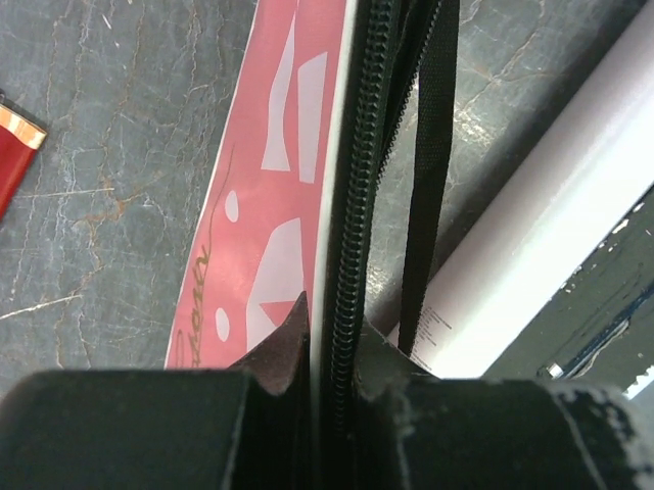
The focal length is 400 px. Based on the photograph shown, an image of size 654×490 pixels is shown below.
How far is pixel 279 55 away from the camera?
0.228 meters

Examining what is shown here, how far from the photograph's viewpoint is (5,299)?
298 millimetres

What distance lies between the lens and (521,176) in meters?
0.247

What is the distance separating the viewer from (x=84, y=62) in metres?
0.246

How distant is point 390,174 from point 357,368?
0.211 metres

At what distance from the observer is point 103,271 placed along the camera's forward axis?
292mm

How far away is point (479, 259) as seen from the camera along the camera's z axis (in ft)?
0.814

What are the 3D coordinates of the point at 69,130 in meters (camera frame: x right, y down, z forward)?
(-0.172, -0.076, 0.259)

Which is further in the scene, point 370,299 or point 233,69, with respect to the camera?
point 370,299

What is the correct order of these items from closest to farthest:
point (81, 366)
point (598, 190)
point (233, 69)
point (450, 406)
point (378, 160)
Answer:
1. point (450, 406)
2. point (378, 160)
3. point (598, 190)
4. point (233, 69)
5. point (81, 366)

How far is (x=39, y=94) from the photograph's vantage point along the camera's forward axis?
25.1cm

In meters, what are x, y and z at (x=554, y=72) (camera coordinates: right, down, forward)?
(0.142, -0.111, 0.254)

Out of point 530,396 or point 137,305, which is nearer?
point 530,396

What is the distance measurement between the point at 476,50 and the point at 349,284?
224 millimetres

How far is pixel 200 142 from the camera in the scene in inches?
10.38

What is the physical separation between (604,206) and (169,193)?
0.892ft

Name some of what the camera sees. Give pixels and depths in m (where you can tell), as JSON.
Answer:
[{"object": "white tube", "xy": [542, 234], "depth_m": 0.232}, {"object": "pink racket bag", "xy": [276, 184]}]

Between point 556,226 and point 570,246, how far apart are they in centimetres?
1.6
